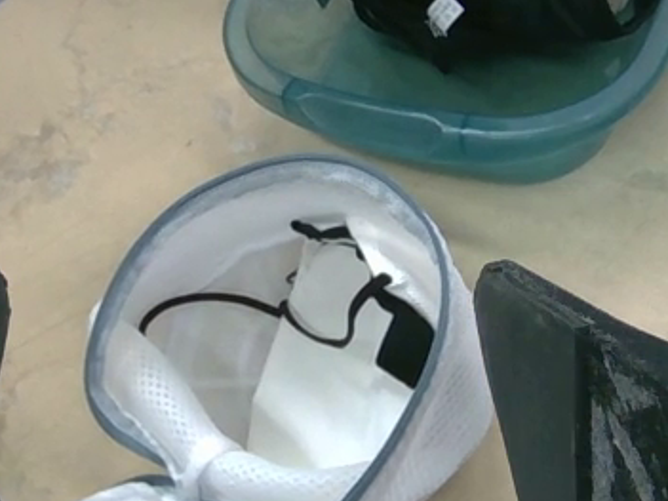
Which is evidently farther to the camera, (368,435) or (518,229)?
(518,229)

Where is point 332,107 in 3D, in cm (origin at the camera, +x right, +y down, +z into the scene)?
(-0.2, -7.6, 43.6)

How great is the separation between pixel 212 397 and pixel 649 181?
26.0 centimetres

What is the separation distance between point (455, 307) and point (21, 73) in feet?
1.556

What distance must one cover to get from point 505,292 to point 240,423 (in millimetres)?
316

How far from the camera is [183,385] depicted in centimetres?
36.5

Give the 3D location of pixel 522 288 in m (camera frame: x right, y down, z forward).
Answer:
(0.029, 0.006, 0.133)

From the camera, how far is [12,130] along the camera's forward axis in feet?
1.990

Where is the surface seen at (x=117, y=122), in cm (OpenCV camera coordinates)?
(-15.8, -9.2, 58.3)

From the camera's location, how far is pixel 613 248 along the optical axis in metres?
0.446

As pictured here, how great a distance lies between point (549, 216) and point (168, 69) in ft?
0.982

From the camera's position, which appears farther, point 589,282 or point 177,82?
point 177,82

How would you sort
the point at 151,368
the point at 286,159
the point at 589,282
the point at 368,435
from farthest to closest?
1. the point at 589,282
2. the point at 368,435
3. the point at 151,368
4. the point at 286,159

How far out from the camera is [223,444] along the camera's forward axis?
350 millimetres

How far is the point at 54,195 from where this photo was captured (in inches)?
22.04

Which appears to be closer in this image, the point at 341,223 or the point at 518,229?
the point at 341,223

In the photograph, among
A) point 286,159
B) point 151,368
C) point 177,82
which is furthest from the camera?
point 177,82

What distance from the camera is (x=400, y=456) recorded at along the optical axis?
0.309 metres

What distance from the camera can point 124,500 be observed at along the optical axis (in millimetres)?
389

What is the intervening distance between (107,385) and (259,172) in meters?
0.116

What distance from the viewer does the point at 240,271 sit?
0.406 metres

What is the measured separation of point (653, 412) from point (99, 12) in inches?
25.50

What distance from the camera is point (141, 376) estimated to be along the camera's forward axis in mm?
358
